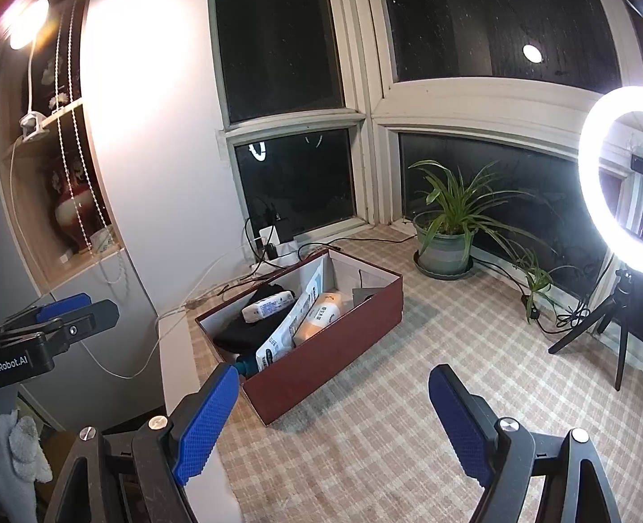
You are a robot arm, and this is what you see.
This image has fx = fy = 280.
What's the distance to the dark red cardboard box located at <332, 361> from the camera position?
0.385 m
Depth comparison between the potted plant located at <443, 249> and the white-blue soft pack located at <287, 334>: which is farther?
the potted plant
The black folded garment located at <246, 334> from the dark red cardboard box located at <332, 361>, distance?
0.130 m
The black folded garment located at <246, 334> vs the white tissue pack located at <269, 306>: is the first one farther from the camera?
no
So how far away from us is the orange-white pack located at <320, 317> in this picture?
0.397 m
